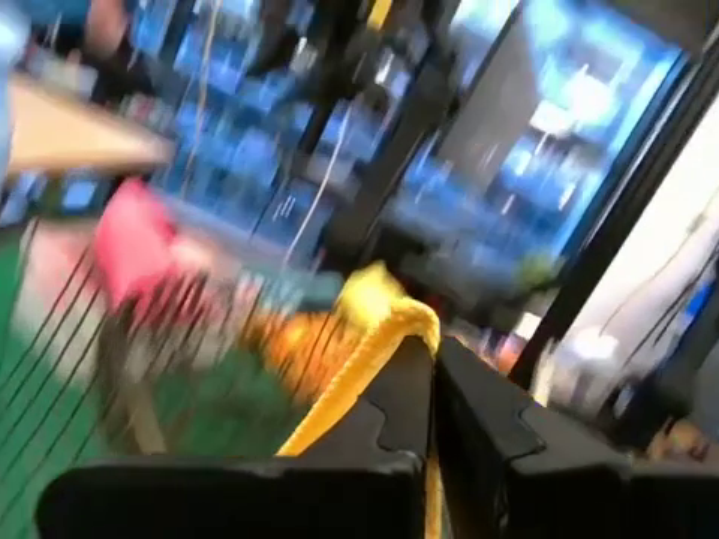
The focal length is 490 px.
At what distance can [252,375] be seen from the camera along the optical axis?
0.488 metres

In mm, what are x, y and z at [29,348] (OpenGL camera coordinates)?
(-276, -66, -407)

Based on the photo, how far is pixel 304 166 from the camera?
126.2 centimetres

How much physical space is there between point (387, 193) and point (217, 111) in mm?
2829

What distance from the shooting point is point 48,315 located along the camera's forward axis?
42.8 centimetres

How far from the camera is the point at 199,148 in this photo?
3296mm

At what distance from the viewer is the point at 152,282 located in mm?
392

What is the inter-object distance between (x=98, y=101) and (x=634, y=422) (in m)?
2.153

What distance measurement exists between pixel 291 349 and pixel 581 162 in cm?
331.5

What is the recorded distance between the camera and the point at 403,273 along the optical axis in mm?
1163

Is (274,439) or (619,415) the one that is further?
(619,415)

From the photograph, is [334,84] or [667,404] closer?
[334,84]

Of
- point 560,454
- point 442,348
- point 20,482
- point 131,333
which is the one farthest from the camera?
point 131,333

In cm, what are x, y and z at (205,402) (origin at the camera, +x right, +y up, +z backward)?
(-13.7, -11.8, -43.4)

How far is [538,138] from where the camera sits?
3300 mm

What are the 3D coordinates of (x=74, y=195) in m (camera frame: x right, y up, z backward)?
(-0.438, 0.114, -0.750)

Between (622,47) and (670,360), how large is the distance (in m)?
2.991

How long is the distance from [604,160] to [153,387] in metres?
3.515

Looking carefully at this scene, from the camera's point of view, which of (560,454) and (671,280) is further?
(671,280)

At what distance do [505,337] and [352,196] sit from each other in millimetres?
522

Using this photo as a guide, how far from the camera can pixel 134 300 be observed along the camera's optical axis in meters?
0.364

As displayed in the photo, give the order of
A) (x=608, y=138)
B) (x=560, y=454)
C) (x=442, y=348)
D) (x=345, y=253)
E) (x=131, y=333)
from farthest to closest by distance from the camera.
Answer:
(x=608, y=138), (x=345, y=253), (x=131, y=333), (x=442, y=348), (x=560, y=454)

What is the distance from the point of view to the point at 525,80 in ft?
4.181
